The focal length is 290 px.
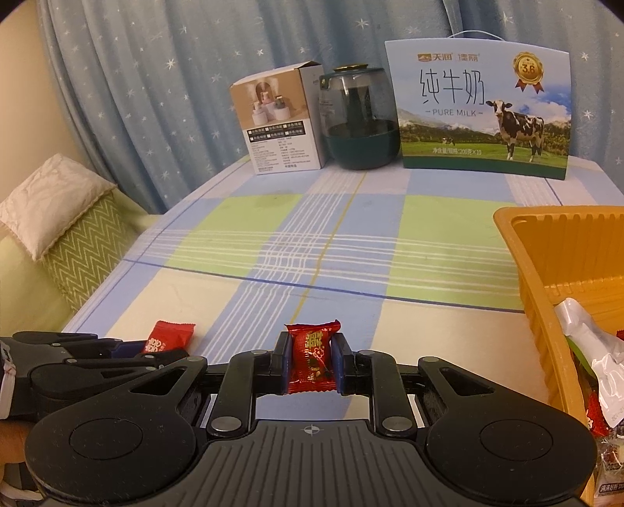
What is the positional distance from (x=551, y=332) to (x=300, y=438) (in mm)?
137

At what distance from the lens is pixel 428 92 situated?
0.331 meters

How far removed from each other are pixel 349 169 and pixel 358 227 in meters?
0.173

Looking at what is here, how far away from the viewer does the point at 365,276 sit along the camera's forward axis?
0.270 meters

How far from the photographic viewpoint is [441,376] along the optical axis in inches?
2.98

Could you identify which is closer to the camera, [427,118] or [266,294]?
[266,294]

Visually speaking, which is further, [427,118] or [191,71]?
[191,71]

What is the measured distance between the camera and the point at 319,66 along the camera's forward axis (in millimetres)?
455

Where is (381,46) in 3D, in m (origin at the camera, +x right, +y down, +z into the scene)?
(0.157, -0.498, 0.497)

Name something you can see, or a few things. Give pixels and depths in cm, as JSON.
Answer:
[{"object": "milk carton box", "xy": [483, 113], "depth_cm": 31.4}]

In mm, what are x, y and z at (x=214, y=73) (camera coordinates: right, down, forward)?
(-264, -540, 637)

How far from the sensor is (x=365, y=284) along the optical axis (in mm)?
262

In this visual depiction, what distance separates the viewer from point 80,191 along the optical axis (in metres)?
0.803

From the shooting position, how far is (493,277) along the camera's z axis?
22.7 cm

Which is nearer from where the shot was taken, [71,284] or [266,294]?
[266,294]

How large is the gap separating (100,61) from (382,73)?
1.088 metres

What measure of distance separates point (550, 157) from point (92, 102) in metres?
1.483

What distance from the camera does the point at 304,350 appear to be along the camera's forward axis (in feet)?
0.438
